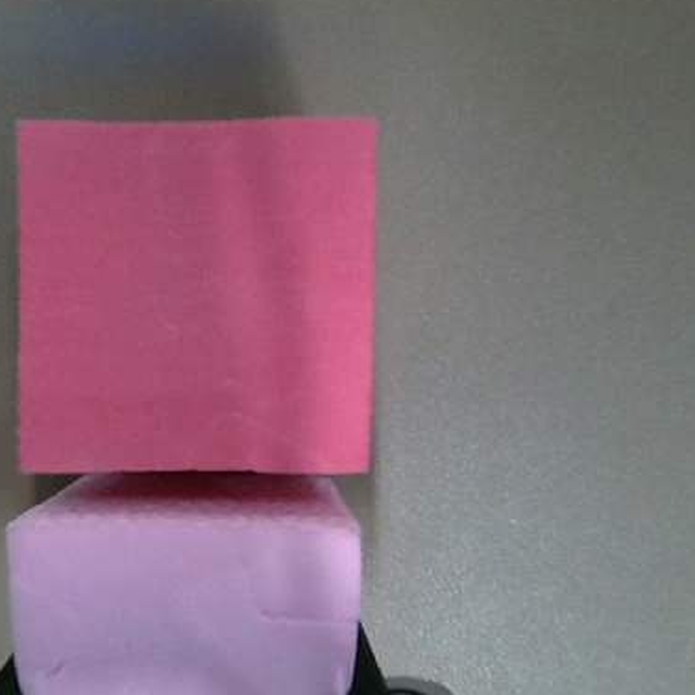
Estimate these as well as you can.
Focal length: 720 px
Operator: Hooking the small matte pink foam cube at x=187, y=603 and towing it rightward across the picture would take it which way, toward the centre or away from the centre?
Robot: toward the centre
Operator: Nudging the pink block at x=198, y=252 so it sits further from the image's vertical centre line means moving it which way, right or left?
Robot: left
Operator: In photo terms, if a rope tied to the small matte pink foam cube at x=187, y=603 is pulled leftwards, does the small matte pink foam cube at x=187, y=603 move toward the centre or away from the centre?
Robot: away from the centre
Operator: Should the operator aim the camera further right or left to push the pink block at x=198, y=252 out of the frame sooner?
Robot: right
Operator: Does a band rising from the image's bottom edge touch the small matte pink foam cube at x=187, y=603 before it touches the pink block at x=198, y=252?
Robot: yes
